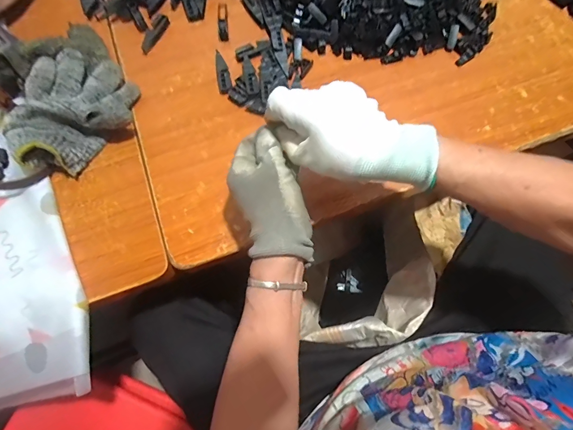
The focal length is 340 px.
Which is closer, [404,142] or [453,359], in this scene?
[404,142]

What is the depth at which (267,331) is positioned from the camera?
29.4 centimetres

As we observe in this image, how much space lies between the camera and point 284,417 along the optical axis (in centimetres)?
29.4

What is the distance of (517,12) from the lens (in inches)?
19.08

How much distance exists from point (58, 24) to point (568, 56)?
27.96 inches

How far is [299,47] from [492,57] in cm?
26.3

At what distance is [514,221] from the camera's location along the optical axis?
28.0 centimetres

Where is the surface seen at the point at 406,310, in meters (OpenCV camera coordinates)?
(0.178, 0.141, 0.495)

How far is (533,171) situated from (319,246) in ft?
1.642

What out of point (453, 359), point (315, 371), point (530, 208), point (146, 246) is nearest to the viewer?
point (530, 208)

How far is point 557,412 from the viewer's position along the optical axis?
0.687ft

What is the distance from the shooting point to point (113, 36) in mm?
494

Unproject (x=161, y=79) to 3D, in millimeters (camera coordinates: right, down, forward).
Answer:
(-167, -183, 466)

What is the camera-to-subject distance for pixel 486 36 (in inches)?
18.37

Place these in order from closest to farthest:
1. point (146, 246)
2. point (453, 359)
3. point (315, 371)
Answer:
point (453, 359) → point (146, 246) → point (315, 371)

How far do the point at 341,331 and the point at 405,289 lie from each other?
0.127 metres

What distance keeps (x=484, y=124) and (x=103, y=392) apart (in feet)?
2.134

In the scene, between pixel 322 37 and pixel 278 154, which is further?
pixel 322 37

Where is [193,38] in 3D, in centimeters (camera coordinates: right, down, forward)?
(-13.0, -24.9, 48.8)

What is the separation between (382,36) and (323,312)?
588mm

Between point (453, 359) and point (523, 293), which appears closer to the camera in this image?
point (453, 359)

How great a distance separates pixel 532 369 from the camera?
24.9cm

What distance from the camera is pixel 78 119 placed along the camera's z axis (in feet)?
1.325
